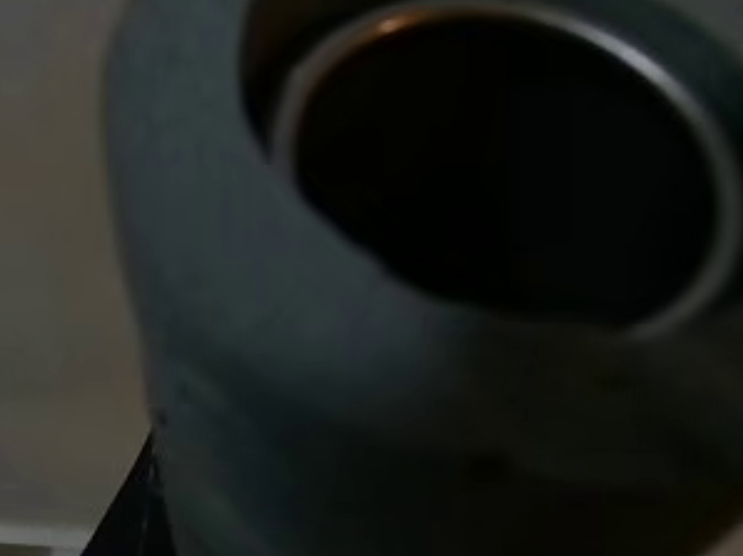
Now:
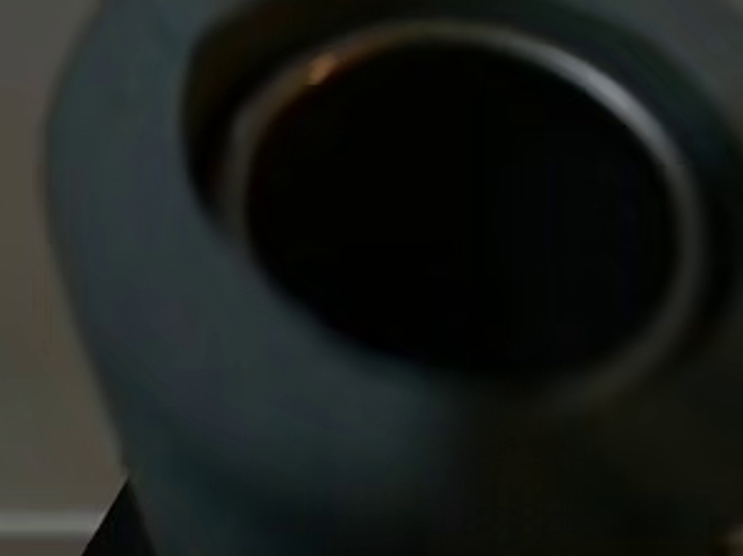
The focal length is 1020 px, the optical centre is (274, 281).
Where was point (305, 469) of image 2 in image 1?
on the gripper
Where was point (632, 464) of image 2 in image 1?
on the gripper
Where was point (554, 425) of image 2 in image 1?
on the gripper
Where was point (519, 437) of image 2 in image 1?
on the gripper
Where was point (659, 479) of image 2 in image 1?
on the gripper
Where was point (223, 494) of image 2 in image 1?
on the gripper
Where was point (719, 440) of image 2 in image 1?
on the gripper
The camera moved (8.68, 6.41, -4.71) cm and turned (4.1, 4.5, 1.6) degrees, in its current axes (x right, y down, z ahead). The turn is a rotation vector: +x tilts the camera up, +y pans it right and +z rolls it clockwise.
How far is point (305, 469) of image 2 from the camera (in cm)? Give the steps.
Same point in image 1: it moves with the camera, so can't triangulate
Depth ≈ 5.7 cm
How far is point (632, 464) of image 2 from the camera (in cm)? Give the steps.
Same point in image 1: it moves with the camera, so can't triangulate
Depth ≈ 6.2 cm
